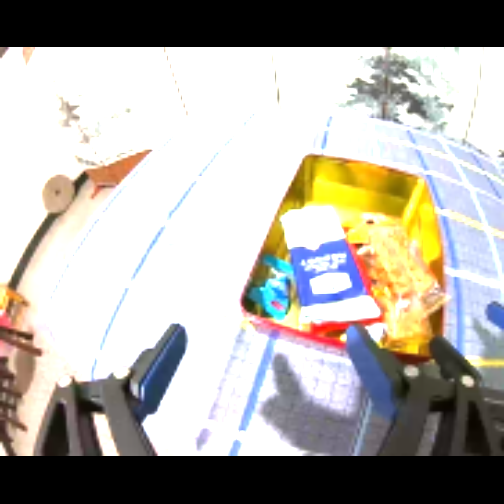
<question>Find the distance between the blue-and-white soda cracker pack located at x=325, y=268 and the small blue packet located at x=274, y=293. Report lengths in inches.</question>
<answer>About 2.2 inches.</answer>
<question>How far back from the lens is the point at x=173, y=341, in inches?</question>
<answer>About 3.6 inches.</answer>
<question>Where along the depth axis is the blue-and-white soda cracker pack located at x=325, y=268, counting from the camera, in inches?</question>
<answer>About 6.6 inches.</answer>
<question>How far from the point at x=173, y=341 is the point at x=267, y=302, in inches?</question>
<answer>About 4.8 inches.</answer>
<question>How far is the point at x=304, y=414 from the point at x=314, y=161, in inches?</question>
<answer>About 11.9 inches.</answer>
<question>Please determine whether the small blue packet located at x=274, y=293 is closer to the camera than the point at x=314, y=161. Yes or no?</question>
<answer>Yes.</answer>
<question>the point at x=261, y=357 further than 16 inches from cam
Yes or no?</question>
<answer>No.</answer>
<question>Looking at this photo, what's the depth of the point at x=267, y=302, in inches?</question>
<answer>About 8.0 inches.</answer>
